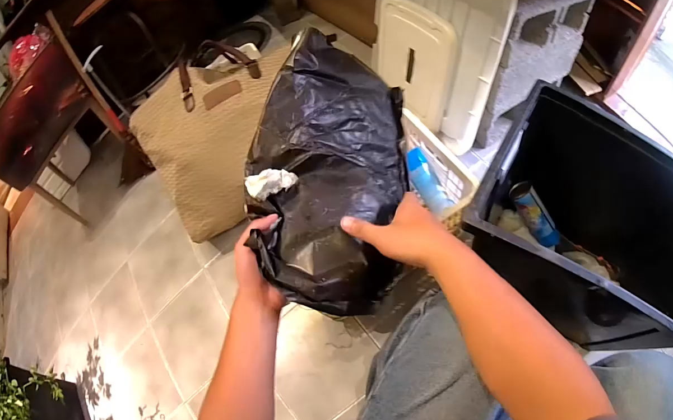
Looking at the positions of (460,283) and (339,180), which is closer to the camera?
(460,283)

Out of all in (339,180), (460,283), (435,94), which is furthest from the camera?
(435,94)

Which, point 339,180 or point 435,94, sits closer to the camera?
point 339,180

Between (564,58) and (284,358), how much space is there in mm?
1185

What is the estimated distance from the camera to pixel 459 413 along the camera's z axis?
31.1 cm

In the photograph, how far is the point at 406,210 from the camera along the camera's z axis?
1.316ft

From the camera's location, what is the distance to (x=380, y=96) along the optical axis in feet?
1.868

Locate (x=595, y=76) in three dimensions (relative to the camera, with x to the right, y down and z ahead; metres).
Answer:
(0.864, -0.523, 0.908)

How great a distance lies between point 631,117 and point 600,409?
1227 mm

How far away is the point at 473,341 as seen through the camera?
28.1cm

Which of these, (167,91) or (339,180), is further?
(167,91)

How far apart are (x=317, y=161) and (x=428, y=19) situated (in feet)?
1.800

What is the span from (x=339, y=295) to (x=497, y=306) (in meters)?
0.198

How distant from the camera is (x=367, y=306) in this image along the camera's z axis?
42.9 cm

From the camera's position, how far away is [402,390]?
33.1 centimetres

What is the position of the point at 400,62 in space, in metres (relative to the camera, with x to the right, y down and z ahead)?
(0.167, -0.448, 0.963)

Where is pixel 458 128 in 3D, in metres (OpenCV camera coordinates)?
(0.335, -0.239, 0.921)

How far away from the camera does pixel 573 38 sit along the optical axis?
72.3cm

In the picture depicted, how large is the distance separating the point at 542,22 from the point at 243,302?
0.880 meters

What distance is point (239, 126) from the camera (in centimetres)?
88.8

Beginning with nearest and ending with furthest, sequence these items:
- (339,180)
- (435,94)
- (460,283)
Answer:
(460,283) < (339,180) < (435,94)

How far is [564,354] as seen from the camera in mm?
228

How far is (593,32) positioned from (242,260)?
4.264 feet
